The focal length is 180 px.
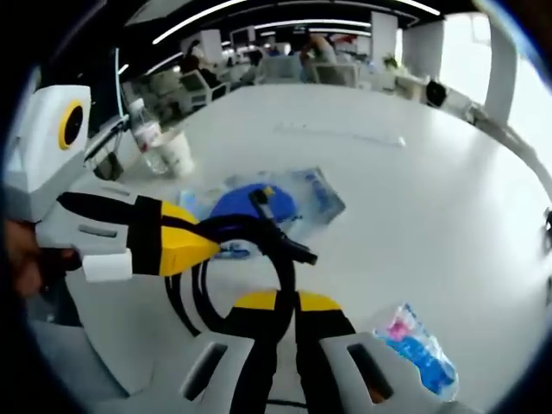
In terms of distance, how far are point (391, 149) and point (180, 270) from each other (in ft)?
1.303

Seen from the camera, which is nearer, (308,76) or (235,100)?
(235,100)

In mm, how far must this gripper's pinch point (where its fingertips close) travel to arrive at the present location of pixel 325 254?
71

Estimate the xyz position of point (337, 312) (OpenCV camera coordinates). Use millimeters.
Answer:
(25, 49, 75)

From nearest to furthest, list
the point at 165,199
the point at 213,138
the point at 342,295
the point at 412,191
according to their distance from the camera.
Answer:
1. the point at 342,295
2. the point at 412,191
3. the point at 165,199
4. the point at 213,138

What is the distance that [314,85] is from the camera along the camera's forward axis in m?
0.750

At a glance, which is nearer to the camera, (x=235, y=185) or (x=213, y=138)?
(x=235, y=185)

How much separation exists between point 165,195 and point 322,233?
0.281m

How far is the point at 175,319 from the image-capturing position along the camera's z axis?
5.81 inches

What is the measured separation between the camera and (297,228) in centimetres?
20.4

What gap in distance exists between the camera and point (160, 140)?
0.940ft

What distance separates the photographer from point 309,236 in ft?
0.681

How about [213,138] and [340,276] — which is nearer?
[340,276]

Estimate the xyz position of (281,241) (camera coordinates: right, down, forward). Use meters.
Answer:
(-0.002, 0.021, 0.121)

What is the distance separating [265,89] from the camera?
0.762m

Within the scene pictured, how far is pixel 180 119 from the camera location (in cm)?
308.6

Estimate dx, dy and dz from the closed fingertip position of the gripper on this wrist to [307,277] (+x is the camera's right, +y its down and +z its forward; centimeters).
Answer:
(1.2, 1.3, 4.8)

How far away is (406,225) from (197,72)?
234.9cm

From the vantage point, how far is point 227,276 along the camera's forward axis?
7.17 inches

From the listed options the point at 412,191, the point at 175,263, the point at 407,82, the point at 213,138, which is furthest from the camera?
the point at 407,82

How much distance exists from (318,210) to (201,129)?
460 millimetres

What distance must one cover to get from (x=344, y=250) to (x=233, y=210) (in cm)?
14.3

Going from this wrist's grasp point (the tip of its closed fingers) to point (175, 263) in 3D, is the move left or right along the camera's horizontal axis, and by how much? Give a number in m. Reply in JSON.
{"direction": "left", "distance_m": 0.079}

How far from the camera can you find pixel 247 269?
0.186m

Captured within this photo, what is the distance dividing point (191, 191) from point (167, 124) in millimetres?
4143

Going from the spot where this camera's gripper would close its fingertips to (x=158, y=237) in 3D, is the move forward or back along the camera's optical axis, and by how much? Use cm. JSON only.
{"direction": "back", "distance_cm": 3.8}

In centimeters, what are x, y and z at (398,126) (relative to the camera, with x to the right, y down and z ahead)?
(31.6, -23.4, 40.1)
